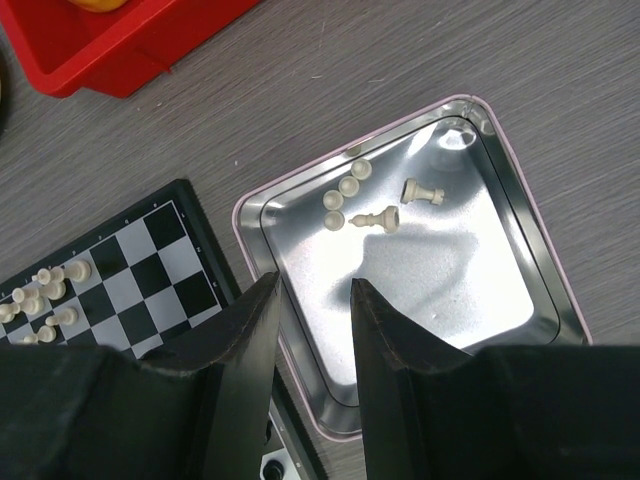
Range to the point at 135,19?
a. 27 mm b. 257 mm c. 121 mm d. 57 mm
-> b
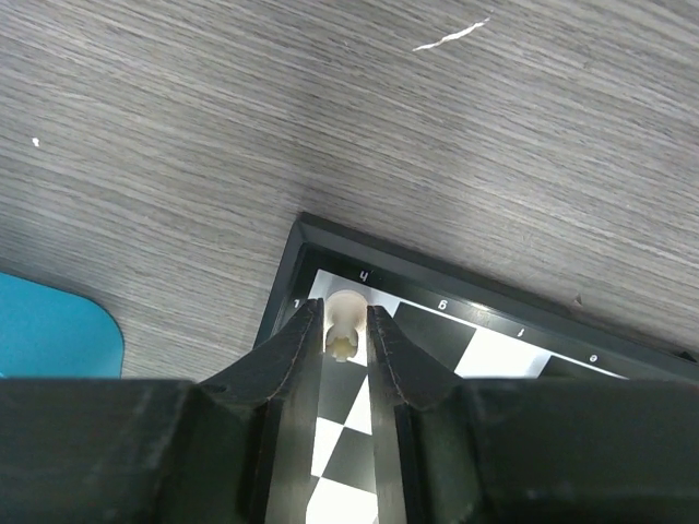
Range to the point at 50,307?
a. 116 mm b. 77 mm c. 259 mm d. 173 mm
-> d
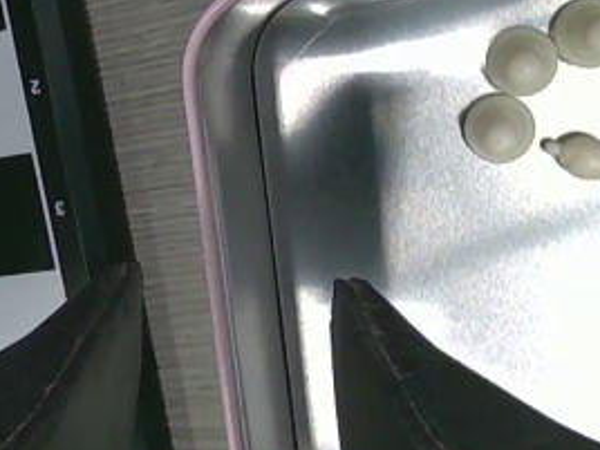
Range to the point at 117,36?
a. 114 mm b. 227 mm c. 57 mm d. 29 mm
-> b
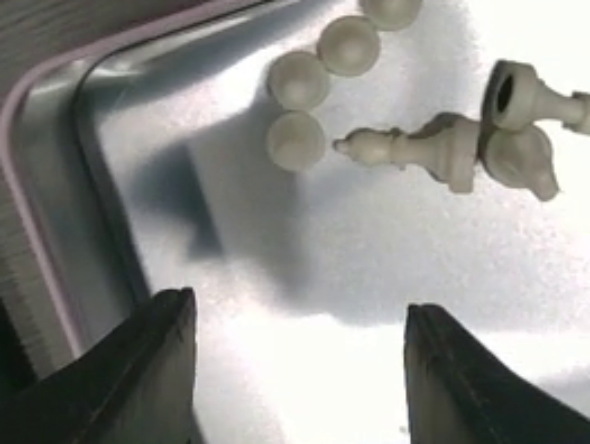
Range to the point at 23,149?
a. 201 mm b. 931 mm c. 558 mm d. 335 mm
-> a
